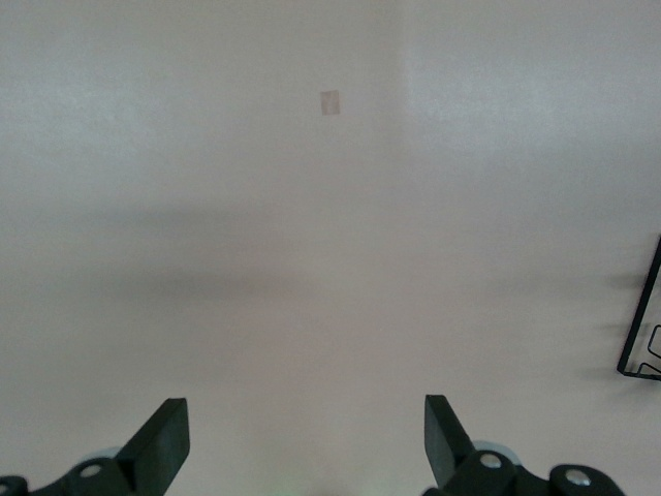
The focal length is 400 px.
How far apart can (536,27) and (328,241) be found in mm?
383

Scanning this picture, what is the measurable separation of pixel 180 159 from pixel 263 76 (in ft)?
0.52

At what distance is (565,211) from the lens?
0.56 meters

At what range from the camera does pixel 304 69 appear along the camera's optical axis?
0.52 m

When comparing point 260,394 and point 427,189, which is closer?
point 427,189

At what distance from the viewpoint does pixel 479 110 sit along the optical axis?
52.7cm

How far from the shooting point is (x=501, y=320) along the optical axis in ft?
1.97

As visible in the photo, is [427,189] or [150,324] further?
[150,324]

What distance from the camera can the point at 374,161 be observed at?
21.40 inches

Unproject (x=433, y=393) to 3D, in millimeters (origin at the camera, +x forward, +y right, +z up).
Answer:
(627, 156, -221)

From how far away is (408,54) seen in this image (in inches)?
20.11

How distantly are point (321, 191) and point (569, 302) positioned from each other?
40.2cm

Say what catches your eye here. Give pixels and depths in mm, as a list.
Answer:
- holder (644, 330): 601 mm

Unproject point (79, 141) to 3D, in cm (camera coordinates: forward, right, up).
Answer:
(53.8, -34.5, 15.1)

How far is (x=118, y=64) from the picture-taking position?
20.27 inches

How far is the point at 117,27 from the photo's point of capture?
1.654ft

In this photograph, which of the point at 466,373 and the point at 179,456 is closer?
the point at 179,456

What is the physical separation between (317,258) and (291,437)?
0.30m
